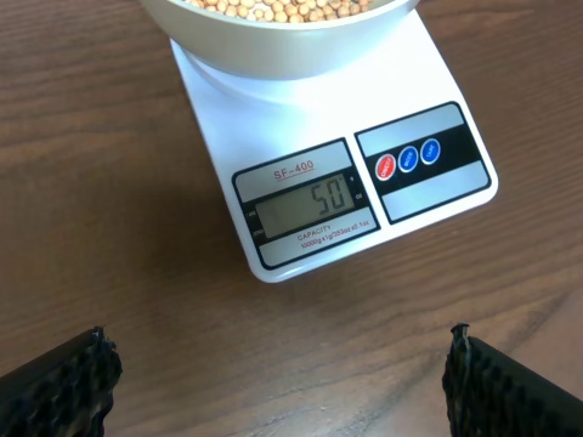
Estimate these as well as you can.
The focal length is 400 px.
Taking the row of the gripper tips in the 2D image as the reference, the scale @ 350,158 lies above it.
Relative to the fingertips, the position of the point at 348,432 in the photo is lower.
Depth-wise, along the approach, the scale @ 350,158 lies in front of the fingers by 5.6 in.
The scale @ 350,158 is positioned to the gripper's right.
